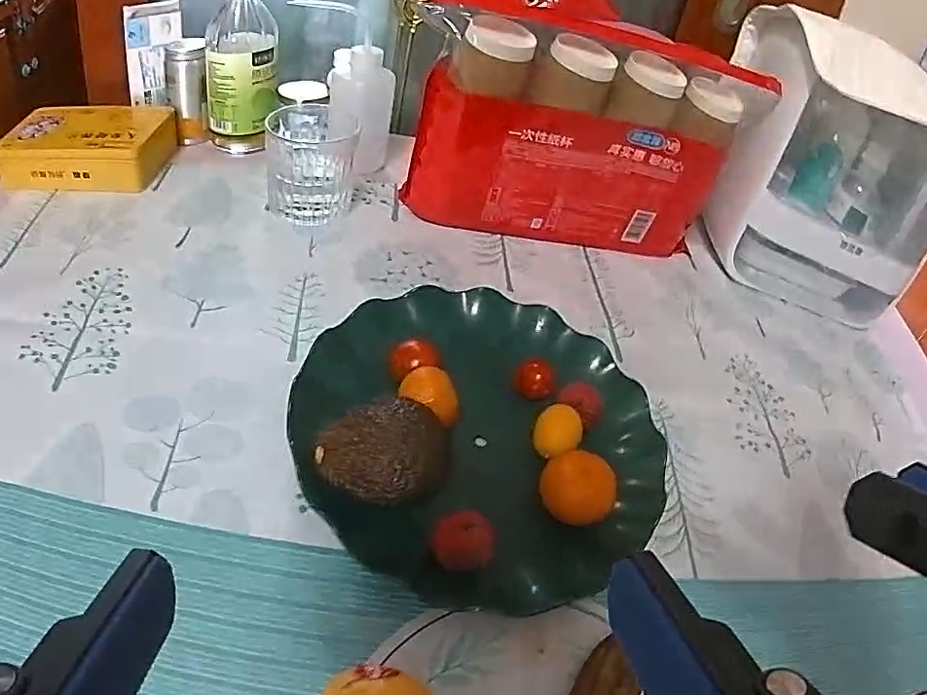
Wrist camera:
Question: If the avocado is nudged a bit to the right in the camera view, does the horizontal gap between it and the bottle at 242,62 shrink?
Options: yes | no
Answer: no

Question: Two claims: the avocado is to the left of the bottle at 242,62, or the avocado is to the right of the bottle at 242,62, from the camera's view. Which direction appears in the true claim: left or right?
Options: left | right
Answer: right

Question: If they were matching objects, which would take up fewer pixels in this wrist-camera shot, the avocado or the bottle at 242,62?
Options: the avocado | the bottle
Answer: the bottle

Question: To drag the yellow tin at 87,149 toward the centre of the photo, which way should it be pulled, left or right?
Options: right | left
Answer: right

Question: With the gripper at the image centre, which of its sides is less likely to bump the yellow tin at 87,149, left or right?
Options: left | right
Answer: right

